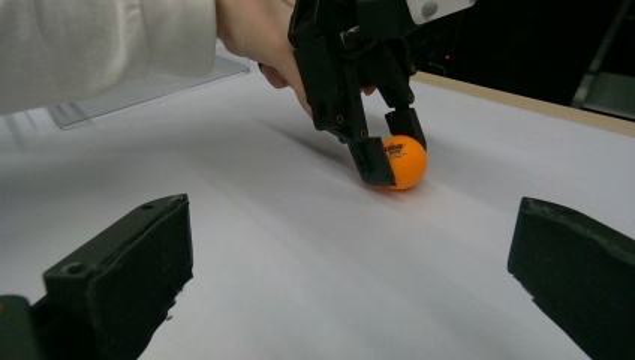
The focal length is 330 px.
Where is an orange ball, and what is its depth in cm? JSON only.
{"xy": [406, 153], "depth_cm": 22.7}
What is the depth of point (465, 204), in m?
0.24
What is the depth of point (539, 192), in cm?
24.4
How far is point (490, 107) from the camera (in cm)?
36.6
